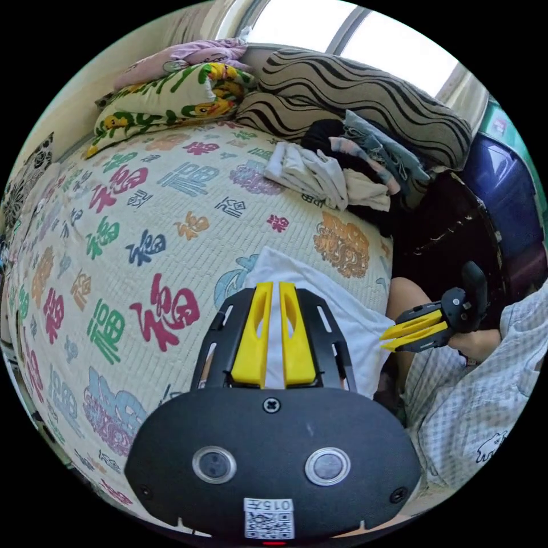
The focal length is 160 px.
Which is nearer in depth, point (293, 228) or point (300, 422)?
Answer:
point (300, 422)
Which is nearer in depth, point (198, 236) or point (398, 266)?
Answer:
point (198, 236)
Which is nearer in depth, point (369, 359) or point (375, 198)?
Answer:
point (369, 359)
